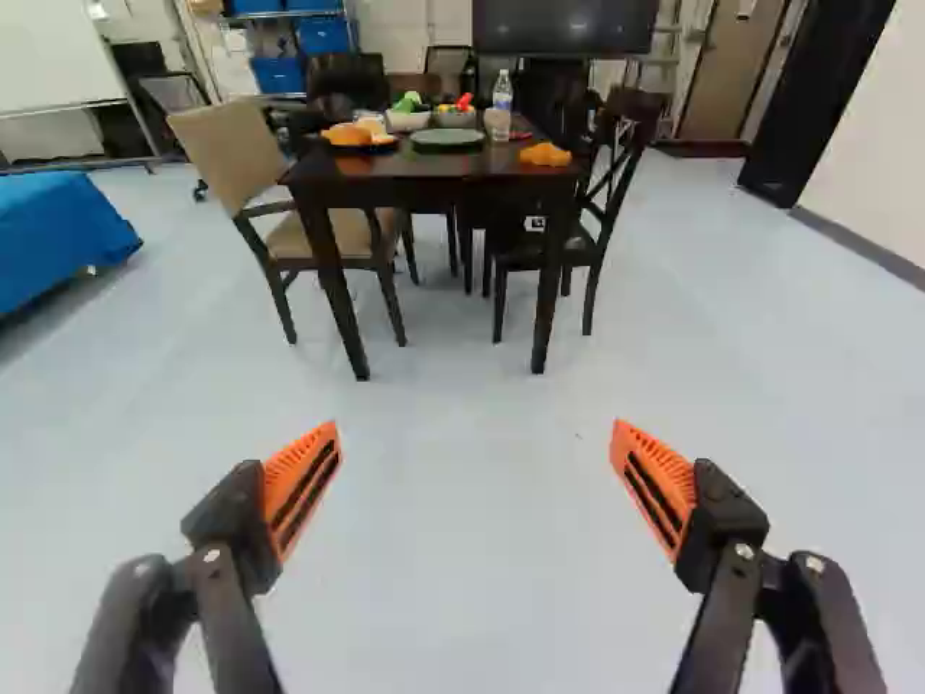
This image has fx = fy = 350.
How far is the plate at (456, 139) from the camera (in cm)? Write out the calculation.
Actual size: about 22.8 cm
Edge pixels: (411, 139), (483, 139)
Size in the image = 483 - 411 = 72 px
Depth = focal length * actual size / size in the image = 350 * 22.8 / 72 = 110.8 cm
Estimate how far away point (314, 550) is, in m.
0.867
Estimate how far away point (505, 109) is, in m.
1.095
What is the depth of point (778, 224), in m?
2.484
